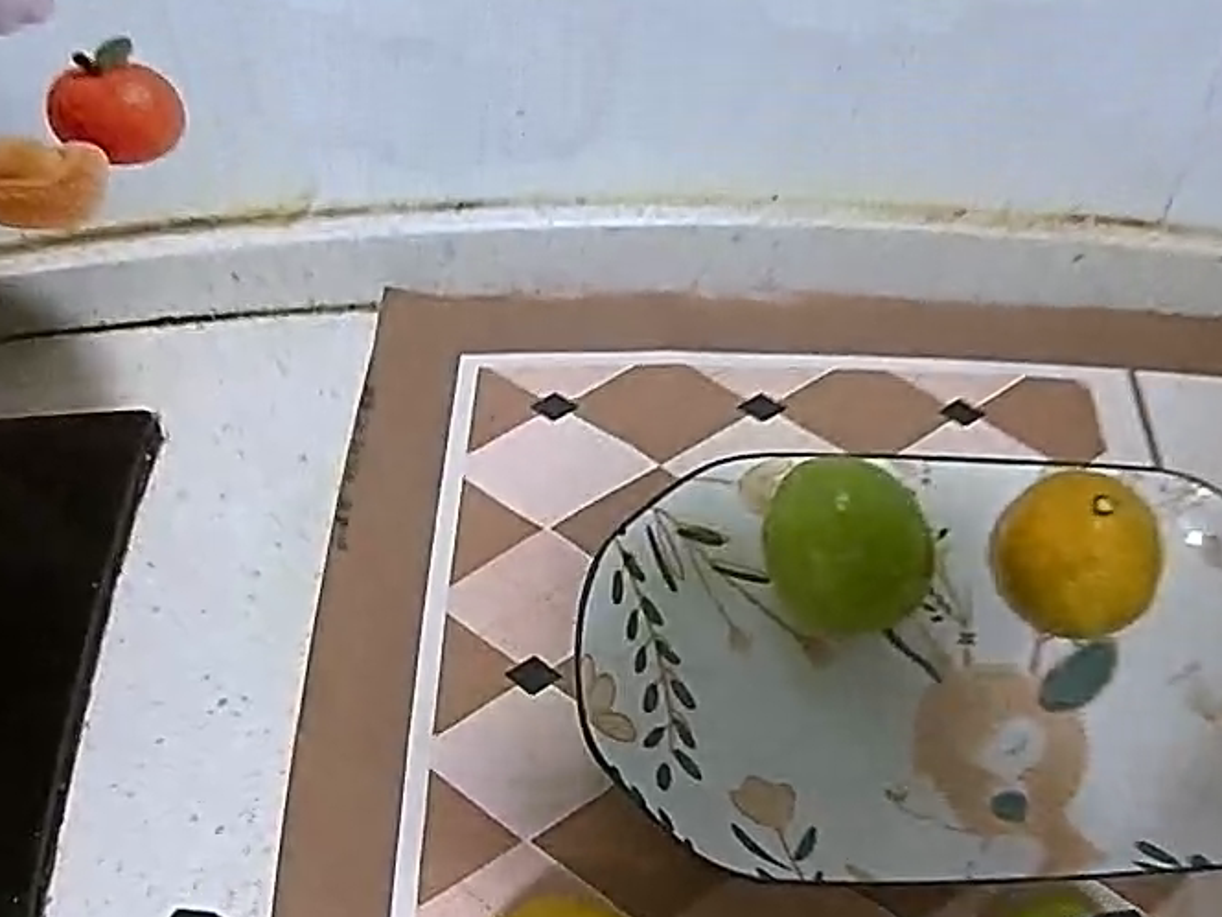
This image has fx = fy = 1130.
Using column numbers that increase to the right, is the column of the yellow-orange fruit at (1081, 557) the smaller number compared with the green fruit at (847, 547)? no
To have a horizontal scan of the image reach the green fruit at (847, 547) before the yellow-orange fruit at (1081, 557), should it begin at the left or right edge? left
